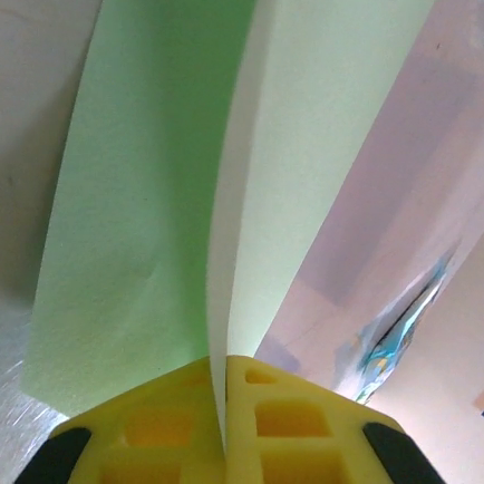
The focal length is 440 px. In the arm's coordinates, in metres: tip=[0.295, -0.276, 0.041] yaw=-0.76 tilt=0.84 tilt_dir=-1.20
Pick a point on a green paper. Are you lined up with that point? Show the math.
Green paper: pixel (121, 310)
Spot straight below the gripper: (164, 321)
Error right in the image ≈ -0.010 m
Error up in the image ≈ 0.014 m
Image right, in the arm's axes = (cos(yaw), sin(yaw)) = (cos(-0.76), sin(-0.76)) = (0.725, -0.689)
Image up, in the arm's axes = (-sin(yaw), cos(yaw)) = (0.689, 0.725)
Move = error right × image right + error up × image up = -0.010 × (0.725, -0.689) + 0.014 × (0.689, 0.725) = (0.002, 0.017) m
Goal = tip + move = (0.295, -0.276) + (0.002, 0.017) = (0.297, -0.259) m
Length of the move = √(0.002² + 0.017²) = 0.017 m
Lined up (within 0.02 m)? 0.017 < 0.02, so yes
